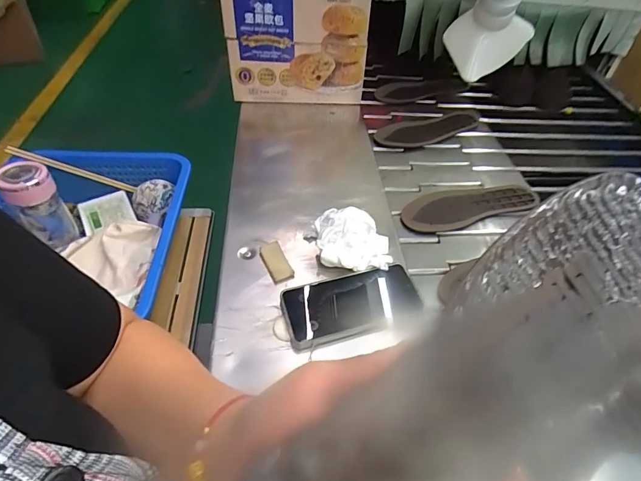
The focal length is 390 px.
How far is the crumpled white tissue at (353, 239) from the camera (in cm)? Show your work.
Edge pixels: (315, 241), (388, 241)
True size ≈ 10.2 cm
Size in pixels = 388 − 315 = 73 px
Distance from the camera = focal length × true size ÷ size in pixels = 390 × 10.2 ÷ 73 = 54.5 cm
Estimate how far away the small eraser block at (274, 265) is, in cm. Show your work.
Edge pixels: (265, 243), (286, 281)
True size ≈ 5.7 cm
Size in pixels = √((286 − 265)² + (281 − 243)²) = 43 px
Distance from the camera = focal length × true size ÷ size in pixels = 390 × 5.7 ÷ 43 = 51.7 cm
